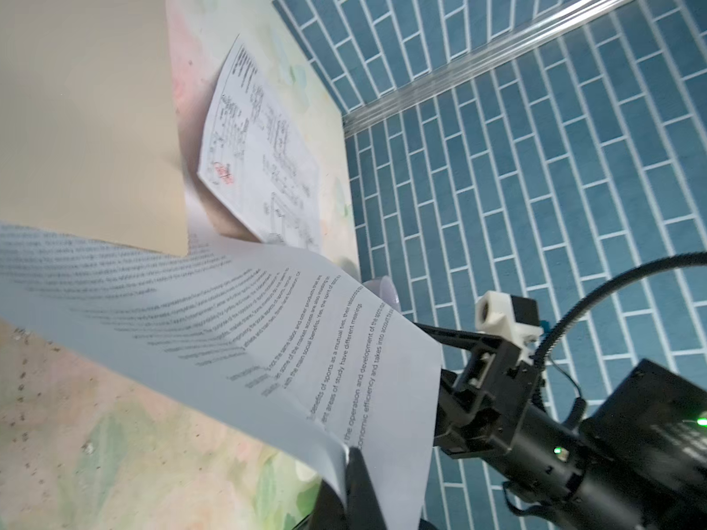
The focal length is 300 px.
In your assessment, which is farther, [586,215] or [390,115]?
[390,115]

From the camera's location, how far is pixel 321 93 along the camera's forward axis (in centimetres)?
62.7

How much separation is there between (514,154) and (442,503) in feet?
2.15

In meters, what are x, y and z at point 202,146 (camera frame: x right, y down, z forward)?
(-0.143, -0.103, 0.283)

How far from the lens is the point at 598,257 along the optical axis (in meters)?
0.54

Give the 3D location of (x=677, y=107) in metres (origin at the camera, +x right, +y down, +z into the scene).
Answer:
(0.545, -0.246, 0.539)

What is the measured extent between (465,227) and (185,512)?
615mm

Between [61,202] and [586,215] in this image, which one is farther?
[586,215]

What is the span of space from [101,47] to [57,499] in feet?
0.89

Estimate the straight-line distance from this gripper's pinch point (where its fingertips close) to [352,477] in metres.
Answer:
0.02

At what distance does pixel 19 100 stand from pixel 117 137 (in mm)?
50

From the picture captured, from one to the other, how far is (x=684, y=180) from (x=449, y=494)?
0.64 m

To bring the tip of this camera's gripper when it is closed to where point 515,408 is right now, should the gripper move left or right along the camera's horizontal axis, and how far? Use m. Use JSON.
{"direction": "right", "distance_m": 0.114}

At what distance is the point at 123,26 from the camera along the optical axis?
0.780 feet

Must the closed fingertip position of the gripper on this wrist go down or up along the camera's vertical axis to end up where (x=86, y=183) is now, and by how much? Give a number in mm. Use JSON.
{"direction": "up", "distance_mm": 106}

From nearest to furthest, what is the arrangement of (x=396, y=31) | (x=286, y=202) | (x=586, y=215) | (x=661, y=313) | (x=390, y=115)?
(x=286, y=202) < (x=661, y=313) < (x=586, y=215) < (x=396, y=31) < (x=390, y=115)

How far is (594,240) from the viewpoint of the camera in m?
0.54

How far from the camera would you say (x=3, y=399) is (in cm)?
13.1

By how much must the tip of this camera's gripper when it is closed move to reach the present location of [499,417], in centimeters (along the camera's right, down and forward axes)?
(10.3, 3.9, 10.8)

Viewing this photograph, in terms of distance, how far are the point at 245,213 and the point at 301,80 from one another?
335 mm

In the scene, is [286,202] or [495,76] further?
[495,76]

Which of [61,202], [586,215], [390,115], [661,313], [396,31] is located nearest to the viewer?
[61,202]

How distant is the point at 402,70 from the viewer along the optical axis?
0.71 m

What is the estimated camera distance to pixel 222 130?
0.32 m

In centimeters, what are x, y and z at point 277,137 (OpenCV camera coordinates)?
(-10.7, -16.5, 42.3)

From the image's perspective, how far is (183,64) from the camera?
288 mm

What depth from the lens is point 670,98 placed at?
1.791ft
